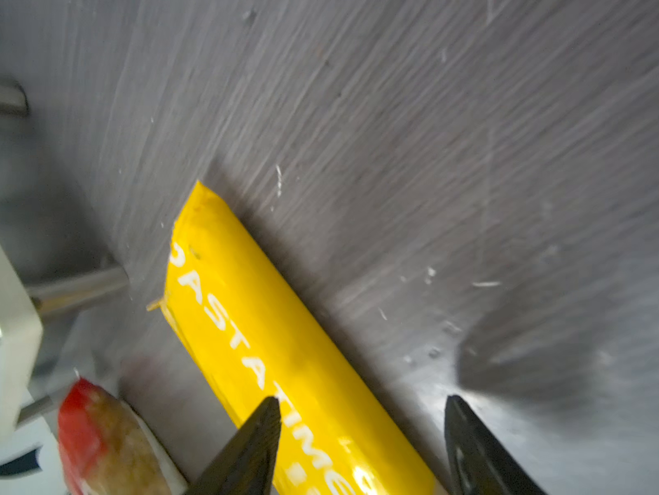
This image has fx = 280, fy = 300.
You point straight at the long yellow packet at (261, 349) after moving 1.6 inches to the left and 0.2 inches up.
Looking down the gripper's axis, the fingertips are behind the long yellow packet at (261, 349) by 0.8 inches.
